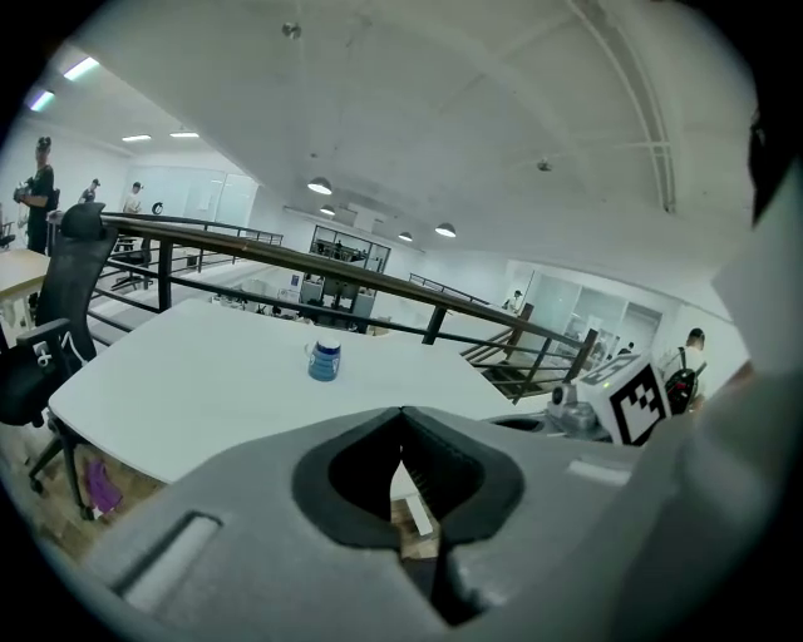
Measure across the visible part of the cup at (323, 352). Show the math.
Real size ≈ 10.6 cm
Endpoints: (323, 337), (323, 379)
Size in the image = 379 - 337 = 42 px
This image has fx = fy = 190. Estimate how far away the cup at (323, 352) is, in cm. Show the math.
Distance = focal length * real size / size in the image = 190 * 10.6 / 42 = 48.0 cm
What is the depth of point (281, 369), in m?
0.43
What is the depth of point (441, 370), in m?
0.74
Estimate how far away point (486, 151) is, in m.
2.56
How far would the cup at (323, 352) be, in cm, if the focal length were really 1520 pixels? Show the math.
Distance = focal length * real size / size in the image = 1520 * 10.6 / 42 = 383.6 cm
